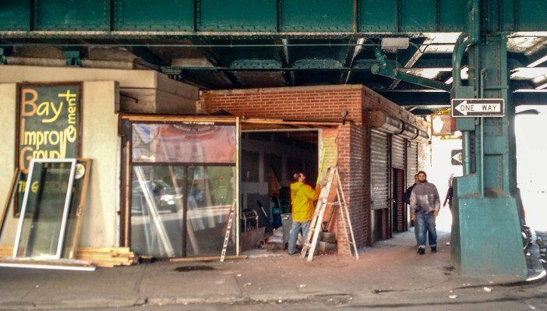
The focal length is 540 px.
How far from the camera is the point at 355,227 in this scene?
13039mm

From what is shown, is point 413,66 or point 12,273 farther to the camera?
point 413,66

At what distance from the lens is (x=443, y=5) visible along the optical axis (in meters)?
10.6

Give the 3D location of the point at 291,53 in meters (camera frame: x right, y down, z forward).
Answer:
(0.42, -2.36, 12.41)

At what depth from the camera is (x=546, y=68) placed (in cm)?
1339

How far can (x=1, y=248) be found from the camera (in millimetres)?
10953

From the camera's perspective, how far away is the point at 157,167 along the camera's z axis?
37.1ft

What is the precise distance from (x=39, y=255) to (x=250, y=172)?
680cm

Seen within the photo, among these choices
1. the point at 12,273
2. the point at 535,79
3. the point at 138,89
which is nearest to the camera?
the point at 12,273

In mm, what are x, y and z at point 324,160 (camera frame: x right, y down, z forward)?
(1203, 129, 12672)

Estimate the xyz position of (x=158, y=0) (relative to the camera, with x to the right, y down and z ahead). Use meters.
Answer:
(-2.25, -3.04, 10.53)

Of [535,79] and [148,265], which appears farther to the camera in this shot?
[535,79]

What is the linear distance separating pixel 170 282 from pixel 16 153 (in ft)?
15.1

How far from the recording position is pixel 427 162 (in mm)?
22031

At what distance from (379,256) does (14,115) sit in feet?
27.9

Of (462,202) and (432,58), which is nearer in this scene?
(462,202)

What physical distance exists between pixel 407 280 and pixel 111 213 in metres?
5.97

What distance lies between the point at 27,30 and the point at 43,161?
102 inches

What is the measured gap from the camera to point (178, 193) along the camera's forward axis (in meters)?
11.4

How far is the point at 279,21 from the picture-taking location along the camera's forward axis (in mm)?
10477

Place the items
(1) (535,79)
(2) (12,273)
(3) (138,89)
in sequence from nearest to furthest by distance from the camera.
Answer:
(2) (12,273)
(3) (138,89)
(1) (535,79)

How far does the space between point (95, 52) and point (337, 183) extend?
6147mm

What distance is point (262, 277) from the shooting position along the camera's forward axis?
9.57 m
